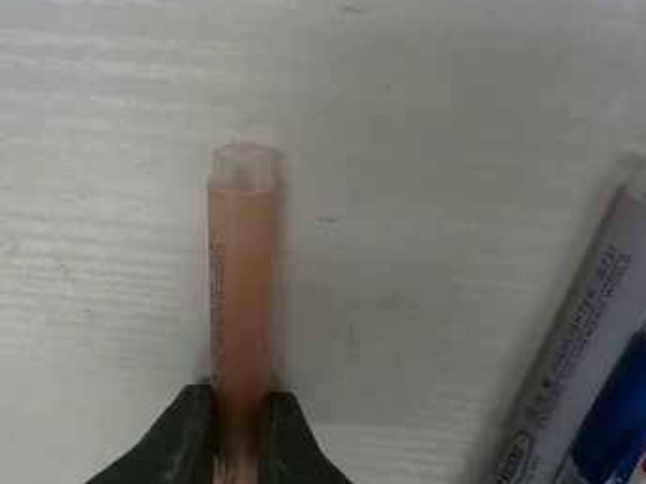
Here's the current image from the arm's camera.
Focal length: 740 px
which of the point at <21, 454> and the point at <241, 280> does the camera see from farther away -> It would be the point at <21, 454>.
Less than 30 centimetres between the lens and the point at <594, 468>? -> yes
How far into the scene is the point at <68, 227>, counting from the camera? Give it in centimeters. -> Roughly 13.1 centimetres from the viewpoint.
